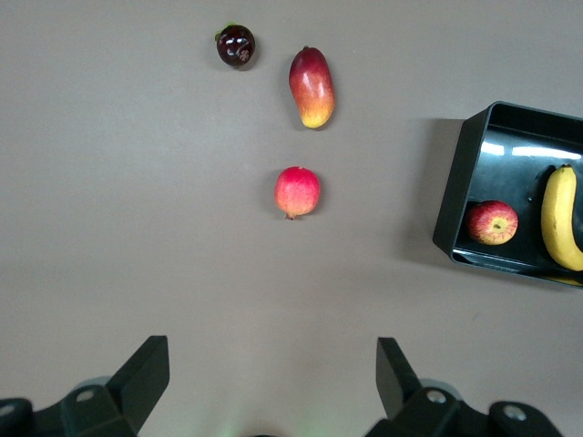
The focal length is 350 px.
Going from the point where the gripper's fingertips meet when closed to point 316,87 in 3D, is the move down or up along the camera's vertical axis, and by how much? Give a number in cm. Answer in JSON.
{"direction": "up", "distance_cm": 26.9}

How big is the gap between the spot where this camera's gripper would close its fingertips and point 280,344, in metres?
0.524

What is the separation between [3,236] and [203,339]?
410mm

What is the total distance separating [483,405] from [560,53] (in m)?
0.644

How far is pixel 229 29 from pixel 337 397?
675 millimetres

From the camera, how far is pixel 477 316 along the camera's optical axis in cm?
64.7

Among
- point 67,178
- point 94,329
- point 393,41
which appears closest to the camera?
point 393,41

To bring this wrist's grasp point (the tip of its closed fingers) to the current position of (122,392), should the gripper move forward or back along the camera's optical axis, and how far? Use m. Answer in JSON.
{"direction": "back", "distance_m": 0.051}

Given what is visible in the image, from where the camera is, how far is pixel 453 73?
588 mm

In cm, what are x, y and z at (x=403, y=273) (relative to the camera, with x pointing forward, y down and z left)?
(63.8, 9.3, -19.7)

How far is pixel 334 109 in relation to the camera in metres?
0.598

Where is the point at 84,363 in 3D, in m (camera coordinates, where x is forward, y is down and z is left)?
(0.674, 0.273, 0.405)

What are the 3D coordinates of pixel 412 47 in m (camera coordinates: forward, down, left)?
(0.582, -0.290, -0.196)

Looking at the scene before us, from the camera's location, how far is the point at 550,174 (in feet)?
1.996

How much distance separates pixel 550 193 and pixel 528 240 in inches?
3.60

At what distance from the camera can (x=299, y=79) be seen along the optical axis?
54.1 cm

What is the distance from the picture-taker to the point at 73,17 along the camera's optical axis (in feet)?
1.909

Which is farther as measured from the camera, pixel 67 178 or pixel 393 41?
pixel 67 178

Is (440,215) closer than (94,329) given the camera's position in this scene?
Yes

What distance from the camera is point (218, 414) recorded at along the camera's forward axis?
0.686 meters

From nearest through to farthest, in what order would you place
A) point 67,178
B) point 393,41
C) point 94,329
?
point 393,41 → point 67,178 → point 94,329

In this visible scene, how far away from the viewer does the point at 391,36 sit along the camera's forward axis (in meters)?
0.580

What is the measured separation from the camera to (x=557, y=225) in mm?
578

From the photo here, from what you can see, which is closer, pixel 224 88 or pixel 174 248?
pixel 224 88

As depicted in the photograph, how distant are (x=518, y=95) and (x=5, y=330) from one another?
40.28 inches

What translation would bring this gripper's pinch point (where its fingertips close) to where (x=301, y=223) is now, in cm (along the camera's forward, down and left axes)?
(46.3, -6.0, -2.4)

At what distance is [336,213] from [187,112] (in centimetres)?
31.1
